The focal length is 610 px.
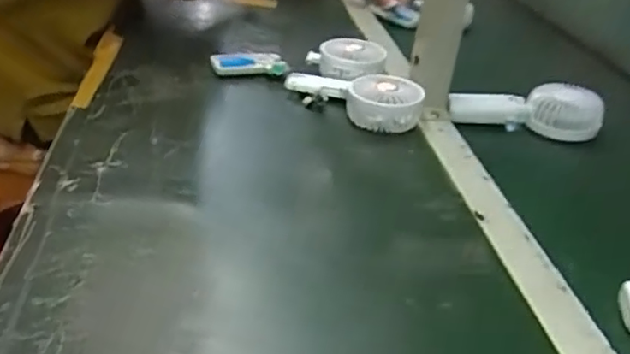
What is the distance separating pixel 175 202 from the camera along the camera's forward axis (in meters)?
0.551

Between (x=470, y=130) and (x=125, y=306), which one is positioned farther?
(x=470, y=130)

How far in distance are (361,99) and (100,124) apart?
288 mm

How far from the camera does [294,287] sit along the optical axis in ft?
1.582

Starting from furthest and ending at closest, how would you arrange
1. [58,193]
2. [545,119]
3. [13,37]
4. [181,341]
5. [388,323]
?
[13,37] > [545,119] > [58,193] > [388,323] > [181,341]

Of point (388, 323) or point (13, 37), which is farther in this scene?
point (13, 37)

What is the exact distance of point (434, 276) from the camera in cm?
47.0

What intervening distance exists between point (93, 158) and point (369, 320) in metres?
0.315

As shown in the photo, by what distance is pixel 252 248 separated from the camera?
51.3cm

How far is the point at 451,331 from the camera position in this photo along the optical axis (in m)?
0.449

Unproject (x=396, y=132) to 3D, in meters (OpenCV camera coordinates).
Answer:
(0.094, -0.052, 0.697)

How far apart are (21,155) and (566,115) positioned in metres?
0.849

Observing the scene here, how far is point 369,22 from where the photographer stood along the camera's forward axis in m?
1.186

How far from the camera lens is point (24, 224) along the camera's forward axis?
0.509m

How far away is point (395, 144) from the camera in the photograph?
68.1 cm

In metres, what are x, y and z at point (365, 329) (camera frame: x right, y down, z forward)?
(0.039, 0.118, 0.470)

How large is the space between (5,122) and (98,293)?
668 mm

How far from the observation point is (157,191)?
55.9 cm

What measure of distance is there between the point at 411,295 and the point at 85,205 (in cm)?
29.0

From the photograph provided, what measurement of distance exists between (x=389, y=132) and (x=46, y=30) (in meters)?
0.571

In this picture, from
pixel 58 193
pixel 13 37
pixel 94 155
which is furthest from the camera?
pixel 13 37

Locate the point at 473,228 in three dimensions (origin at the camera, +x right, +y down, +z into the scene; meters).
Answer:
(0.143, 0.047, 0.544)
